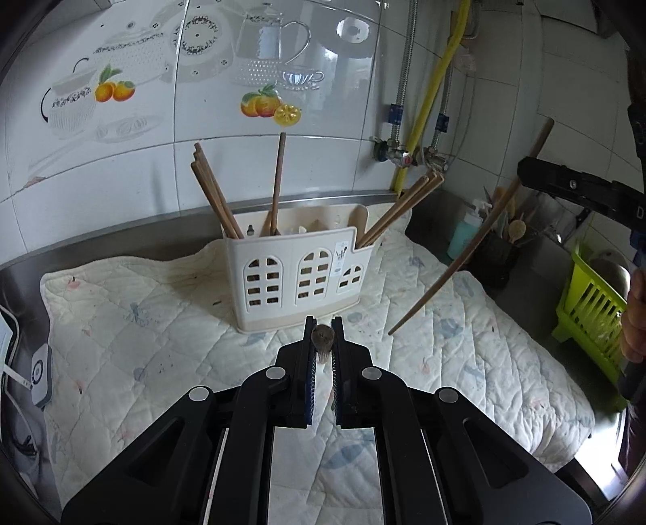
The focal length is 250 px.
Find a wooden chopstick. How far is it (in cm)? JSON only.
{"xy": [322, 342], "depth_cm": 10.8}
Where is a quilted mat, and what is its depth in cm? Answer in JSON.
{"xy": [121, 323], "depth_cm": 26.5}
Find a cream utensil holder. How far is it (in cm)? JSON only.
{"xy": [301, 273], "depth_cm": 28.7}
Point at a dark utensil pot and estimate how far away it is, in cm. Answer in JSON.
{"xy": [501, 250], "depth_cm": 45.5}
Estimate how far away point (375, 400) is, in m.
0.070
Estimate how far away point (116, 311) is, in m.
0.277
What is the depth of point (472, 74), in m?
0.434
